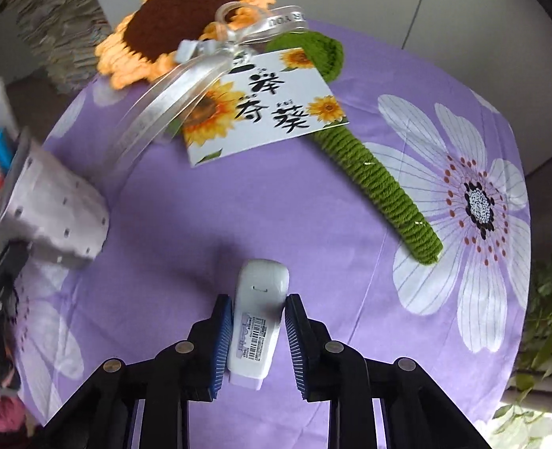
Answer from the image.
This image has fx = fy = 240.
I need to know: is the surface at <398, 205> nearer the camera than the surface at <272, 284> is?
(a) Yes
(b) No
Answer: b
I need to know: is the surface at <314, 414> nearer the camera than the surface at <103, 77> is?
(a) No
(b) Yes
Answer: b
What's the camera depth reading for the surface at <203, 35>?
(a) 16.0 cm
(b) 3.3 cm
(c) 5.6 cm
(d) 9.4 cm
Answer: a
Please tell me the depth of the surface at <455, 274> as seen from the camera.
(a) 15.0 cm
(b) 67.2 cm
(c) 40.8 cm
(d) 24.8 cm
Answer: a
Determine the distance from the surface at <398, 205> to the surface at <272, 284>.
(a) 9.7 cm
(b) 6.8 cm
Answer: a
